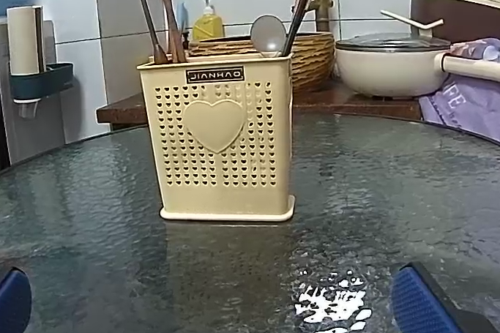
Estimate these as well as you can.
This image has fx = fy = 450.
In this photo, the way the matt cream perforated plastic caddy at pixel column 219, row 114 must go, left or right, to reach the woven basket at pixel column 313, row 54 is right.
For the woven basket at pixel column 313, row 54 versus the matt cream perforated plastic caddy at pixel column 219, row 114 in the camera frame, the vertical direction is up.
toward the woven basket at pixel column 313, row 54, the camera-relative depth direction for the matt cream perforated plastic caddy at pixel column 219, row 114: farther
